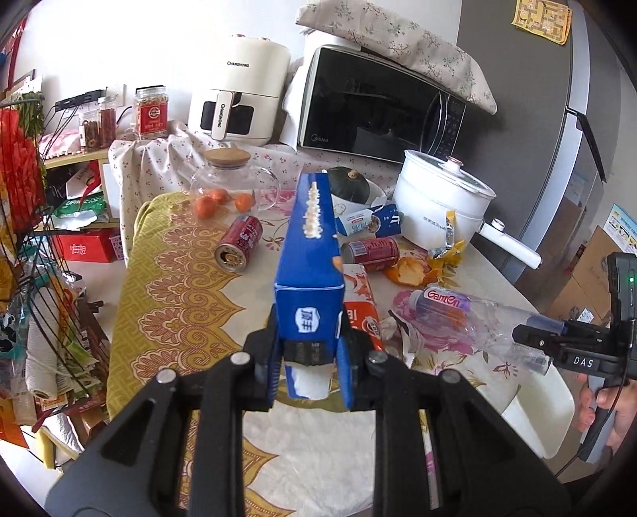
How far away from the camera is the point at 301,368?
10.6 cm

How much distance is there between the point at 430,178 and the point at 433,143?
245mm

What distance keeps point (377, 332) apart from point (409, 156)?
38.7 centimetres

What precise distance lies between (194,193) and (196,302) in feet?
0.68

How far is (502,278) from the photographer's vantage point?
46.5 cm

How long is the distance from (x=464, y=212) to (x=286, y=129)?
474 millimetres

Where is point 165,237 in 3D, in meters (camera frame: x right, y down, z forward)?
(-0.242, -0.021, 0.364)

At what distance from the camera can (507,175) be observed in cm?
54.0

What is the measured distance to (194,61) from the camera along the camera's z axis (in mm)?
553

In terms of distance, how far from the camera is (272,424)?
7.19 inches

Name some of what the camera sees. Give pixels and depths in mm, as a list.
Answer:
- blue box (309, 255): 98 mm
- red can (370, 255): 362 mm

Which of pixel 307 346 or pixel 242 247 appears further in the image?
pixel 242 247

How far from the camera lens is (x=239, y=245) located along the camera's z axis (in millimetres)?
317

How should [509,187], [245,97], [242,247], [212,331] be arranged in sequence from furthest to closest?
1. [509,187]
2. [245,97]
3. [242,247]
4. [212,331]

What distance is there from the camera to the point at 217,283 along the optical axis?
12.39 inches

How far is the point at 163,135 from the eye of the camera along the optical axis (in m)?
0.51

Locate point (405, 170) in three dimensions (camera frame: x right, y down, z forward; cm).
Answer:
(20.6, -16.8, 47.0)

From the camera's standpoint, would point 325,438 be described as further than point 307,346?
Yes
